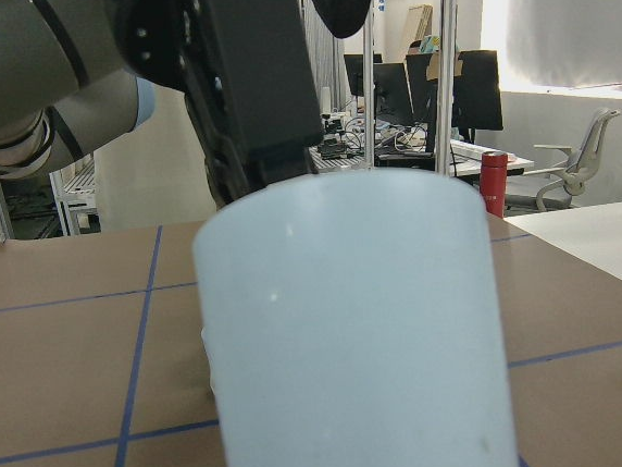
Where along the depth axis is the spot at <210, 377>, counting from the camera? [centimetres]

Around 66.5 cm.

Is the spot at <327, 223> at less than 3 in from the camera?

no

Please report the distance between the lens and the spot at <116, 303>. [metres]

Its depth is about 0.888 m.

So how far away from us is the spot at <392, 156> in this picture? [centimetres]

It's roughly 216.5 cm from the lens.

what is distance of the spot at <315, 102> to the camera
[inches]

The camera is 7.6 in from the spot at <315, 102>.

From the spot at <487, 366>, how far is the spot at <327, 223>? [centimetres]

Around 6.4 cm.

